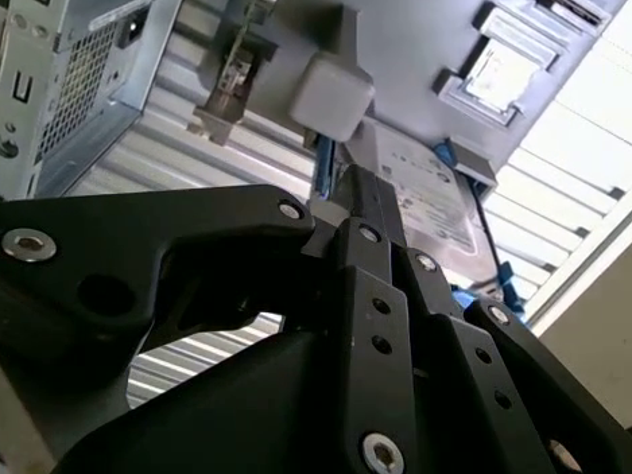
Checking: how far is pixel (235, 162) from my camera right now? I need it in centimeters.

It's roughly 39.3 cm from the lens.

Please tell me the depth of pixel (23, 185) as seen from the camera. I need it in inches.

Looks like 8.5 in.

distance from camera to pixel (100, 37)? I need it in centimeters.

That's 26.2 cm.

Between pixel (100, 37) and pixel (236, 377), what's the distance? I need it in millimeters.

They're about 241 mm apart.

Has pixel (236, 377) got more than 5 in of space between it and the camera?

no

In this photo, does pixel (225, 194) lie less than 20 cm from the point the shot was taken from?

yes

